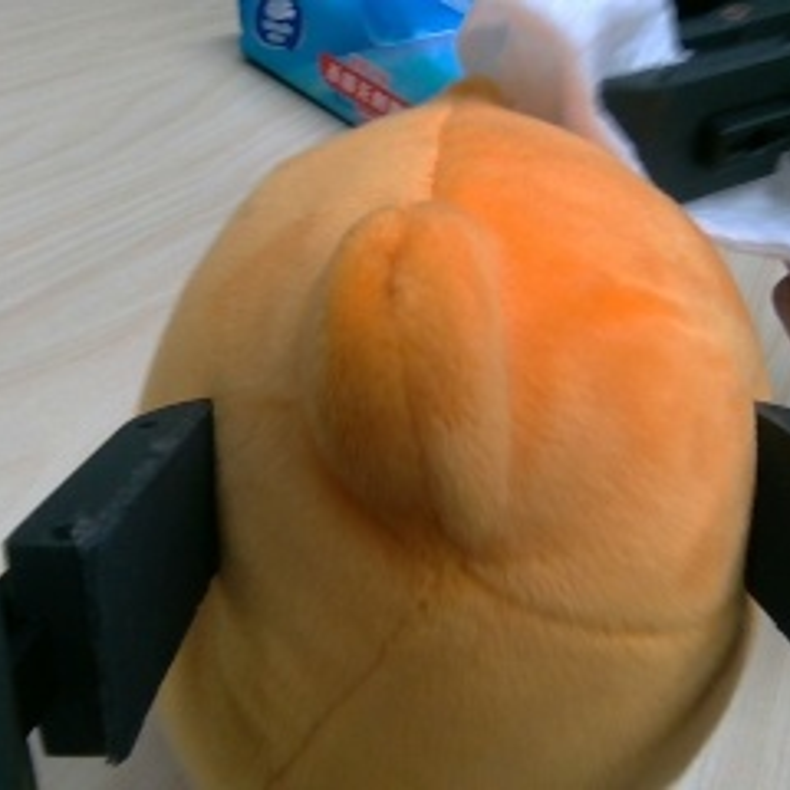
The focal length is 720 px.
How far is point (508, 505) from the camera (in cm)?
7.2
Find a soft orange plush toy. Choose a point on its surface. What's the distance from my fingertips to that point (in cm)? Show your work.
Where the fingertips would meet: pixel (468, 442), depth ≈ 11.4 cm
Soft orange plush toy: pixel (459, 337), depth ≈ 7.1 cm
Ahead = object depth − fingertip depth = 7.1 − 11.4 = -4.3 cm
Right of the fingertips ≈ -0.5 cm
Down from the fingertips ≈ -1.3 cm
Distance = √(ahead² + right² + down²) = √((-4.3)² + (-0.5)² + (-1.3)²) = 4.5 cm
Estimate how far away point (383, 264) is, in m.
0.073
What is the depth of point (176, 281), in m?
0.254
